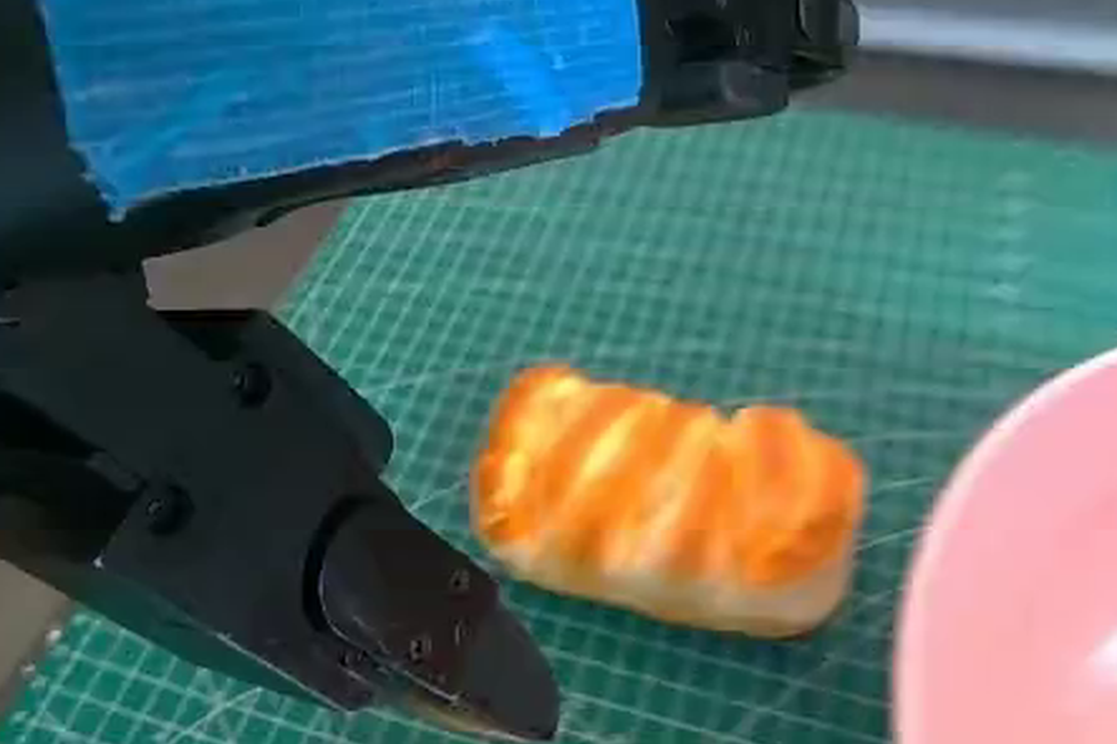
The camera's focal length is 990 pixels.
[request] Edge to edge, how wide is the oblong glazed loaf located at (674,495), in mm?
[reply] Close to 59 mm.
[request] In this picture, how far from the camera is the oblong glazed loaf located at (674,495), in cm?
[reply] About 26.4 cm.
